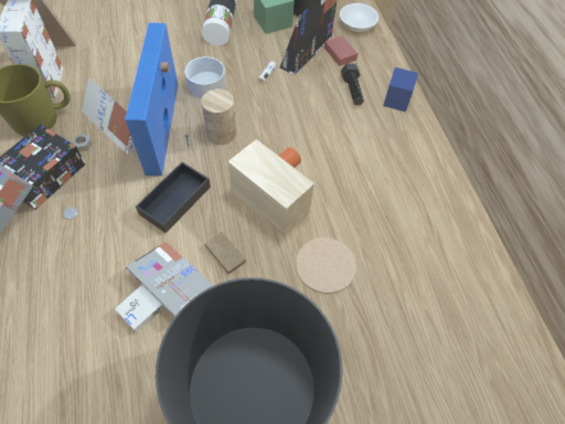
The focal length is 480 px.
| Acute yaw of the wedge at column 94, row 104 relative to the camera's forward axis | 49° |
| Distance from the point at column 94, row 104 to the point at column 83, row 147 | 82 millimetres |
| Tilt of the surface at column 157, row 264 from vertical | 75° |
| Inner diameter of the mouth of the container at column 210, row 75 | 67 millimetres |
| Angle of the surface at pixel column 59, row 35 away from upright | 23° |
